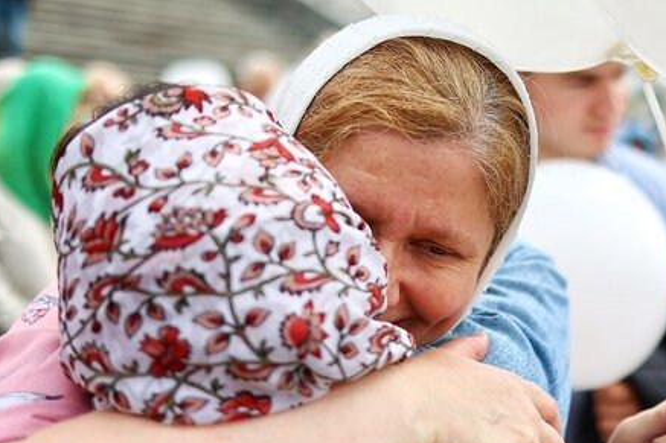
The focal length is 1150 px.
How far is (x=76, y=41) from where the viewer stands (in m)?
14.9

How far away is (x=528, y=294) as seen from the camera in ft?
4.98

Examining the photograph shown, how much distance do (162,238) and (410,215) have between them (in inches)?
13.5

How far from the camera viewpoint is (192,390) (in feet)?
3.03

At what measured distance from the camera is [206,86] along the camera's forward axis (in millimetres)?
988

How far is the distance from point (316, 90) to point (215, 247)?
0.33 meters

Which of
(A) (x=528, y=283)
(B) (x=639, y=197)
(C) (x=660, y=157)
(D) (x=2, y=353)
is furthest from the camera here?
(C) (x=660, y=157)

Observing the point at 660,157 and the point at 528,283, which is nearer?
the point at 528,283

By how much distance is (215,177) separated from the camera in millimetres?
899

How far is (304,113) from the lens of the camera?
1176 mm

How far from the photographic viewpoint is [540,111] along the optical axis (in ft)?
8.39

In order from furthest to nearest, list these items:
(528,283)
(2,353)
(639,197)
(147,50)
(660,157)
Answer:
(147,50)
(660,157)
(639,197)
(528,283)
(2,353)

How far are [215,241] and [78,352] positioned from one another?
158 mm

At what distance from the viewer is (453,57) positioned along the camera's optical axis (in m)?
1.23

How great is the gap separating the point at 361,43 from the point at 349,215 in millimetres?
300

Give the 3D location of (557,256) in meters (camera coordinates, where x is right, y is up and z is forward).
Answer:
(0.43, -0.07, 2.20)

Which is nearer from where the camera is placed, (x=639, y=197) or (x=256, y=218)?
(x=256, y=218)

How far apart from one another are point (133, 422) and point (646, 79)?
3.34 feet

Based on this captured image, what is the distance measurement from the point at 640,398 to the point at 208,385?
1.77 meters

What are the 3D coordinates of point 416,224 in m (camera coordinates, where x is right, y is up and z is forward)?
(0.09, 0.00, 1.17)

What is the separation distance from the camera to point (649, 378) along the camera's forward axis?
252 cm

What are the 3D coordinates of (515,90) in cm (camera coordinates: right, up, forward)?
(20, 15, 127)
